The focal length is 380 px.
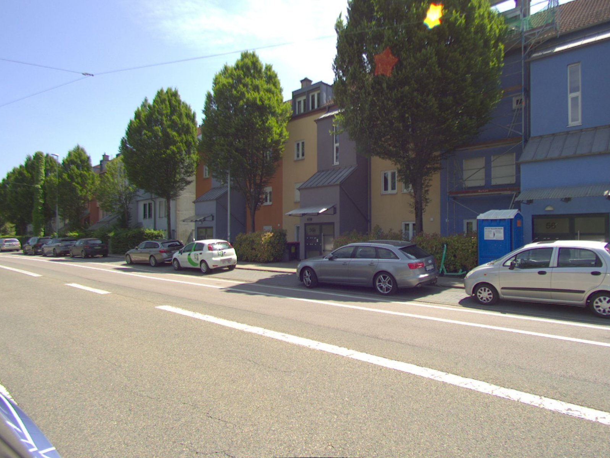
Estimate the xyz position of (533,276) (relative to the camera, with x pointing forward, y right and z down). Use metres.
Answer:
(8.32, 5.09, 1.04)

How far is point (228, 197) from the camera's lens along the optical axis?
2773cm

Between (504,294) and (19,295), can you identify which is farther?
(19,295)

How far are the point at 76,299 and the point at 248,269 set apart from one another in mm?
9584

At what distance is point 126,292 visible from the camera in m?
10.4

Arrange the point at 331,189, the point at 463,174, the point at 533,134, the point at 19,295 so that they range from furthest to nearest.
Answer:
the point at 331,189 > the point at 463,174 > the point at 533,134 > the point at 19,295

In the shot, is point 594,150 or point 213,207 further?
point 213,207

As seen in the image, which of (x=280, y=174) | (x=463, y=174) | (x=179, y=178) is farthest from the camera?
(x=179, y=178)

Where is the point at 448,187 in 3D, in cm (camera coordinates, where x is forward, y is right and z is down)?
(1777, 679, -191)

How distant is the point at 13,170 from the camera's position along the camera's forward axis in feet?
175

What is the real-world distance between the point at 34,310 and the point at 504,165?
1681cm

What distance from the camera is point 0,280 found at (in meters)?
14.0

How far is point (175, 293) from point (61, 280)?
5.77m

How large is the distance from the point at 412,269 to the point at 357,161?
10.9 metres

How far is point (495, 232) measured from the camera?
1223cm

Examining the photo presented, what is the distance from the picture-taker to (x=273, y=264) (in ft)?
68.7

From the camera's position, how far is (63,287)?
11.5 metres

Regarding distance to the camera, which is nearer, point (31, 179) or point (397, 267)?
point (397, 267)

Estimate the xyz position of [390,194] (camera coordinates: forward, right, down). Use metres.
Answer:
(19.95, 4.52, -1.77)

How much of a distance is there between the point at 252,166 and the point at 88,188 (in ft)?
96.7

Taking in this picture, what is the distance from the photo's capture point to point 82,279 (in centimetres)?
1404

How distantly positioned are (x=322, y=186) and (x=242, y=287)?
830 centimetres

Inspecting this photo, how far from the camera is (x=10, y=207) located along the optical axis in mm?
52065
